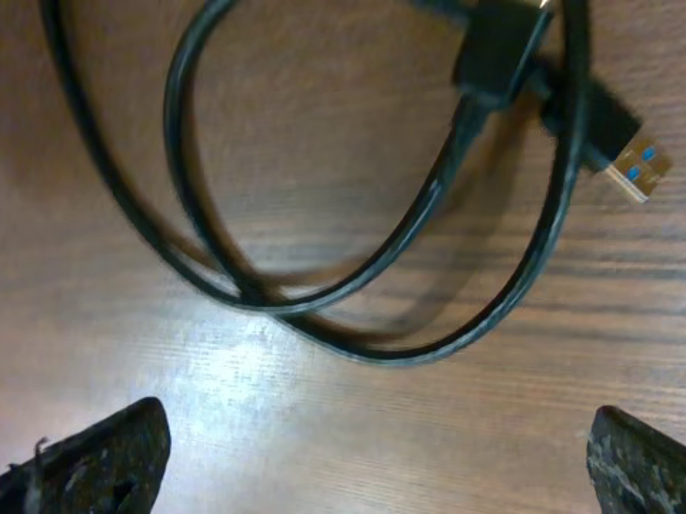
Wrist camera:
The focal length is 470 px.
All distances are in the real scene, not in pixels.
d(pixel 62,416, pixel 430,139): 261 millimeters.
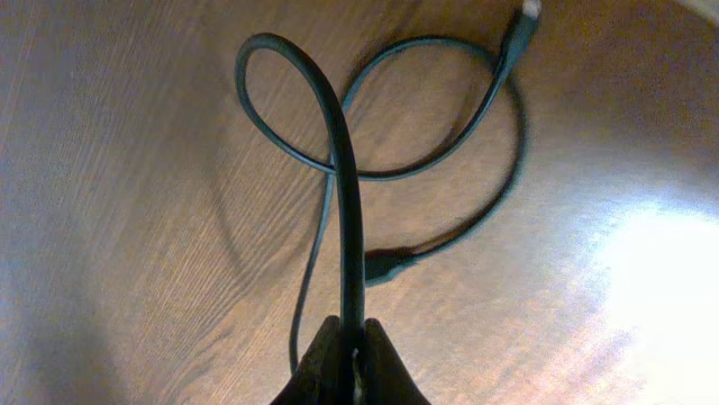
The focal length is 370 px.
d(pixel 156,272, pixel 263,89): 194 millimeters.
